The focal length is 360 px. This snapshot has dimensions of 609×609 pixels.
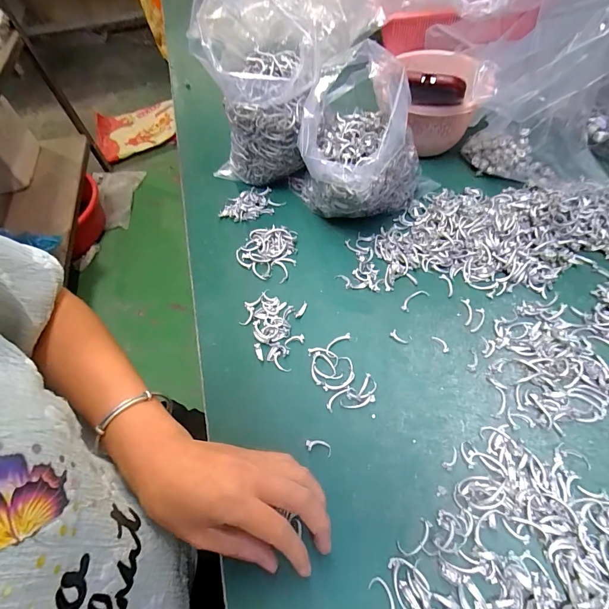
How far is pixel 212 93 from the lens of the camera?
2.477 feet

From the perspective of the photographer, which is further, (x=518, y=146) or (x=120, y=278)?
(x=120, y=278)

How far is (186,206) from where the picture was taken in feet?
1.59

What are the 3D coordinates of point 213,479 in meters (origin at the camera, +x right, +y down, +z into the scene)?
(-0.059, 0.113, 0.232)

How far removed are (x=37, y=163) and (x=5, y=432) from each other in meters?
1.69

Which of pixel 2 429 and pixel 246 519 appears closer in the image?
pixel 2 429

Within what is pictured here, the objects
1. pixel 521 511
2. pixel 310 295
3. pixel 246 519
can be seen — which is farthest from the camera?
pixel 310 295

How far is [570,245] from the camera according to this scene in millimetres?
394

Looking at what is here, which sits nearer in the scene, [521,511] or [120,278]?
[521,511]

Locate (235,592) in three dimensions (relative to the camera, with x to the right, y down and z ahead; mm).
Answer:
(-49, 205, 254)

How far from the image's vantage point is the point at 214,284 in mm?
410

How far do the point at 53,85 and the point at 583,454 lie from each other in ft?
6.46

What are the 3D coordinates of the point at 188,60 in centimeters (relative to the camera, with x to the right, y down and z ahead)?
(-24.6, -52.0, 76.0)

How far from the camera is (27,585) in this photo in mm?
150

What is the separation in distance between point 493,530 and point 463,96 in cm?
42.1

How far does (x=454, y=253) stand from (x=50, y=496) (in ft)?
1.30

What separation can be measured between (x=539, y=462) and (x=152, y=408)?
31.2cm

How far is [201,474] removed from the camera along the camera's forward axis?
0.24 m

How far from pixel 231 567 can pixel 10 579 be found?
154 mm

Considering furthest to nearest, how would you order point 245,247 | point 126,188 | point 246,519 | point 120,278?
point 126,188
point 120,278
point 245,247
point 246,519

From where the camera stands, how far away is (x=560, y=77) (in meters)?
0.34

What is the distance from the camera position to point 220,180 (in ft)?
1.66

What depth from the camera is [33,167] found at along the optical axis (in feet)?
4.55
